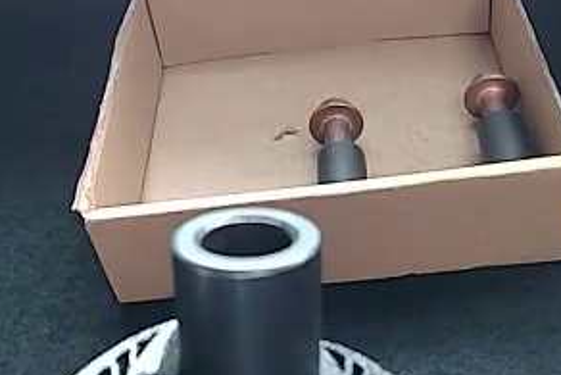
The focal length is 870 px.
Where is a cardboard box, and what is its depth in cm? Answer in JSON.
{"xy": [225, 56], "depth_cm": 40.9}
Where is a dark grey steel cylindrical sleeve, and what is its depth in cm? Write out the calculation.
Pixel: (246, 264)
Opposite edges: (181, 355), (317, 355)
Span in the image = 317 - 181 = 136 px
Actual span ~ 1.9 cm
Depth = focal length * actual span / span in the image = 870 * 1.9 / 136 = 12.2 cm
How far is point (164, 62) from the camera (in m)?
0.41
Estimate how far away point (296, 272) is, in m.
0.12
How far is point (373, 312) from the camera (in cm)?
28.6
